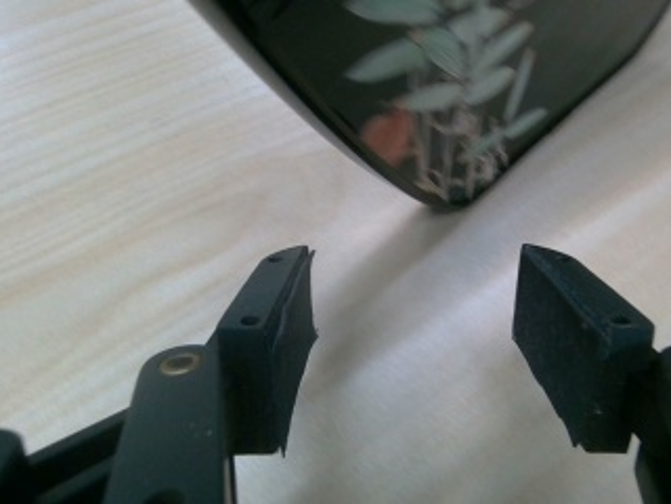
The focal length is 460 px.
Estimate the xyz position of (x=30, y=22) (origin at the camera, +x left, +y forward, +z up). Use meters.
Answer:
(0.124, 0.195, 0.094)

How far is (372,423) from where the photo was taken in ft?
0.364

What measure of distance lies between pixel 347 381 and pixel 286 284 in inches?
1.65

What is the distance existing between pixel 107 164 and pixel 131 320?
0.190 ft

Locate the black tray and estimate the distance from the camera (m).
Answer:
(451, 95), 0.103 m

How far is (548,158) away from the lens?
144 millimetres

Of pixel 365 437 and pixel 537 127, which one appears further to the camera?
pixel 537 127

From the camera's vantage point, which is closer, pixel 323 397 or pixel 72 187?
pixel 323 397

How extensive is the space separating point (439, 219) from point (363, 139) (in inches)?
1.96

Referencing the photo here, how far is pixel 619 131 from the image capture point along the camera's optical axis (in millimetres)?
148

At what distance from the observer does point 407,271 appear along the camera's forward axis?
5.09 inches

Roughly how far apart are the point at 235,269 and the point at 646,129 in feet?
0.472

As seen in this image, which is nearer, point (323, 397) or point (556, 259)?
point (556, 259)

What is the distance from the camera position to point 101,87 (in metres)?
0.174

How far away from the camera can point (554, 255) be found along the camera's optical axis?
89mm

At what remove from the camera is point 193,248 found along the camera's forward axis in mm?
138

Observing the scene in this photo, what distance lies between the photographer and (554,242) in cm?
13.0

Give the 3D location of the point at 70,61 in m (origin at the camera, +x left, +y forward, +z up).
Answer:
(0.101, 0.182, 0.073)
